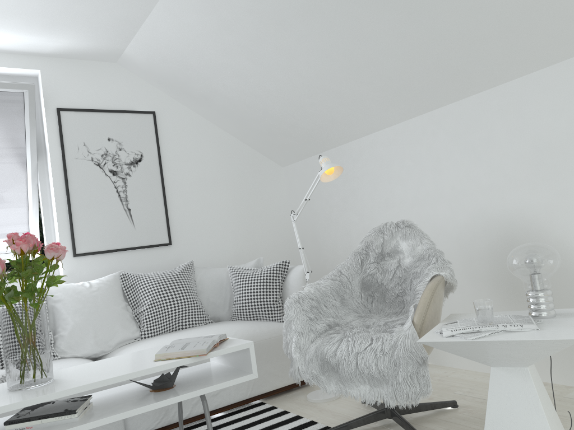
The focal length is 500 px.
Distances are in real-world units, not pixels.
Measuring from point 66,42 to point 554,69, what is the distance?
3.01 meters

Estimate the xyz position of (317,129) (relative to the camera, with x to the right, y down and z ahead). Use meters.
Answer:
(0.23, -0.65, 3.77)

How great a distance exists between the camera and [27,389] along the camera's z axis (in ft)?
6.10

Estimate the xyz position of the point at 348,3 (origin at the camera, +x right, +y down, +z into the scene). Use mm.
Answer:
(318, -1087, 2553)

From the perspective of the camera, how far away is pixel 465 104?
292 centimetres

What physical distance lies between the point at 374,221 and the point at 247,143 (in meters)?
1.39

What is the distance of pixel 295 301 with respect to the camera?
2400 mm

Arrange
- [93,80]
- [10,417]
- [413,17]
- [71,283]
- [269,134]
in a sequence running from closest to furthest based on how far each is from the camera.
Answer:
[10,417]
[413,17]
[71,283]
[93,80]
[269,134]

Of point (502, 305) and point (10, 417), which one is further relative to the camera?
point (502, 305)

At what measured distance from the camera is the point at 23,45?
10.9 feet

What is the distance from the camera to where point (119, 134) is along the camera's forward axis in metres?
3.77

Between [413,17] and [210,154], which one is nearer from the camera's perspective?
[413,17]

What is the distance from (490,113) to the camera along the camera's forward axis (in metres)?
2.79

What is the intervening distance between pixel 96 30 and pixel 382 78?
189 cm

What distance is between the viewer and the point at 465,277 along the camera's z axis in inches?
119

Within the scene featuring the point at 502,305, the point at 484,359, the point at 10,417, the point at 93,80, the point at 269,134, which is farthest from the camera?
the point at 269,134

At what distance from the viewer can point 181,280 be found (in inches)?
132

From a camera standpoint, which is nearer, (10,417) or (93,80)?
(10,417)

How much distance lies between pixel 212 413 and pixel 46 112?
2354 mm

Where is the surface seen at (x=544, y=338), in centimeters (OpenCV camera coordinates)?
(80, 38, 155)

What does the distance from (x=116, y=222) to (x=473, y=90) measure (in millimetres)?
2585

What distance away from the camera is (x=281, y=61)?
3.16 meters

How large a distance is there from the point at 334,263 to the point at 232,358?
1.85 m
